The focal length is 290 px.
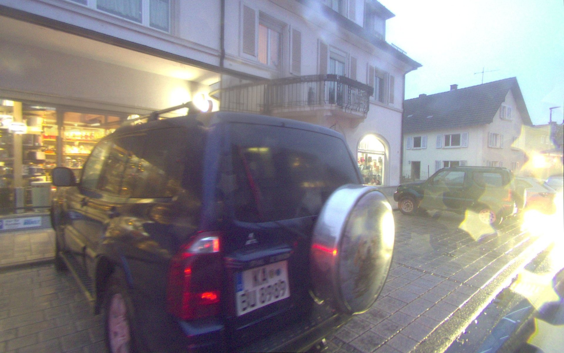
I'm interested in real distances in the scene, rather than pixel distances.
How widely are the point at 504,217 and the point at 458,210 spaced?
1539 millimetres

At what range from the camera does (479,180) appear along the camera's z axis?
31.1 ft

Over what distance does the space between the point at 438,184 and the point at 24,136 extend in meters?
10.9

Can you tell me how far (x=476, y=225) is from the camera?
27.2ft

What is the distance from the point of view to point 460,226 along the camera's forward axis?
320 inches

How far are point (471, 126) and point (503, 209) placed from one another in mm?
21776

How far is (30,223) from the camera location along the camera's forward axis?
5704mm

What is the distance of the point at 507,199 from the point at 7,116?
478 inches

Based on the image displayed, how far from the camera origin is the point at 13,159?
19.6 ft

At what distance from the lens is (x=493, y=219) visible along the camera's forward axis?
829cm

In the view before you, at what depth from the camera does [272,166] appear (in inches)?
103

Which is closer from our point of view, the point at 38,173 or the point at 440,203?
the point at 38,173

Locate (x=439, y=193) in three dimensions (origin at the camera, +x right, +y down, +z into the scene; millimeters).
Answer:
(5087, 629, 9234)

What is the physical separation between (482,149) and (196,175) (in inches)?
1172

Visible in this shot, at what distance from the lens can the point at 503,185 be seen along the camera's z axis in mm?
8183

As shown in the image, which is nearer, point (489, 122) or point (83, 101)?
point (83, 101)

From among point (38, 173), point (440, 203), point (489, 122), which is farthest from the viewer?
point (489, 122)

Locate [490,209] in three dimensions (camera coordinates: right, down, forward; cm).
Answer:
(606, 100, 832)

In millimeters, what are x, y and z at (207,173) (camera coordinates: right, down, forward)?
(-556, 5, 2301)

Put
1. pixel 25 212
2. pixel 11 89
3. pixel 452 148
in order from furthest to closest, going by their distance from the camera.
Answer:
pixel 452 148 > pixel 25 212 > pixel 11 89

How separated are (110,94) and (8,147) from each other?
89.8 inches

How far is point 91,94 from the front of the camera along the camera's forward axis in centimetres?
640

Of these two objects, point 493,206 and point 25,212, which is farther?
point 493,206
